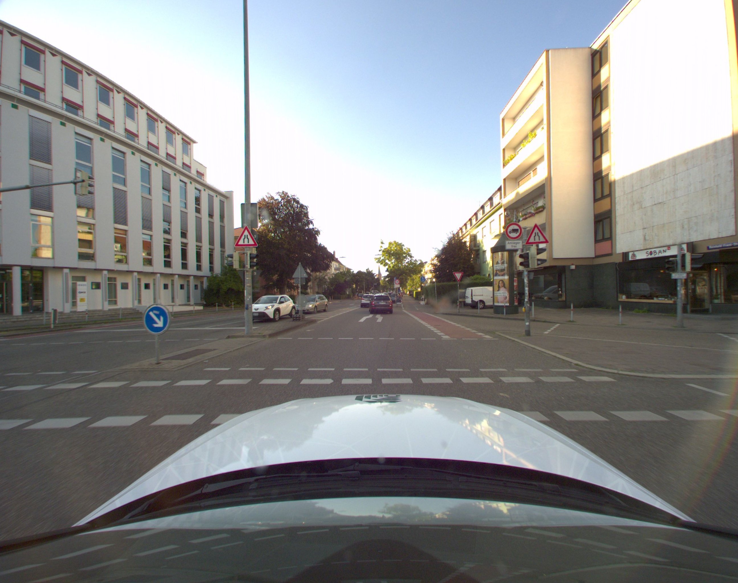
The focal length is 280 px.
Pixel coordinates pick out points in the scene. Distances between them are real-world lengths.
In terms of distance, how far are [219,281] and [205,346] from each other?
27617 millimetres

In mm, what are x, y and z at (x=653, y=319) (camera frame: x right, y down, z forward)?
(13805, 1432, 13676)

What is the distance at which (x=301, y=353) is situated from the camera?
7055 millimetres

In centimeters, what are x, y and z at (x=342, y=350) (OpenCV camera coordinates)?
(-84, 161, 741)

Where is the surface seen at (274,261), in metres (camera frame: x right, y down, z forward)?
(-13.95, -3.94, 38.64)

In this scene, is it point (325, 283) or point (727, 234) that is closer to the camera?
point (727, 234)

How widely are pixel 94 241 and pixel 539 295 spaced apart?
146 ft

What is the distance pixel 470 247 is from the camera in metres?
37.2

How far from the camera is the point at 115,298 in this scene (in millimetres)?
26198

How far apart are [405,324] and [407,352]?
6.70m

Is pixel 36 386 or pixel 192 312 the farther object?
pixel 192 312

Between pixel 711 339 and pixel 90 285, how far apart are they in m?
39.2

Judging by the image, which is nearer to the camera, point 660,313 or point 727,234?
point 727,234

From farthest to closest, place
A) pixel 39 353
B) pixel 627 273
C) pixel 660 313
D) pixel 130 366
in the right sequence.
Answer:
1. pixel 627 273
2. pixel 660 313
3. pixel 39 353
4. pixel 130 366

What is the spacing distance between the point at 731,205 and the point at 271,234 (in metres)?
44.8

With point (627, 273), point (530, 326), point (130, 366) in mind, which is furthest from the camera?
point (627, 273)

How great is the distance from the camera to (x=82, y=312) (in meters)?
22.8

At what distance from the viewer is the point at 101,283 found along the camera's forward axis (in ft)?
79.3

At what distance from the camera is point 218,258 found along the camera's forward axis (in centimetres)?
3891

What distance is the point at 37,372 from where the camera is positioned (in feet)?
19.3

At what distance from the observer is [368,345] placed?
8.13 meters

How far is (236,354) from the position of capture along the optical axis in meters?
6.98

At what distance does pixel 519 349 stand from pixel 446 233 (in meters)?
33.9
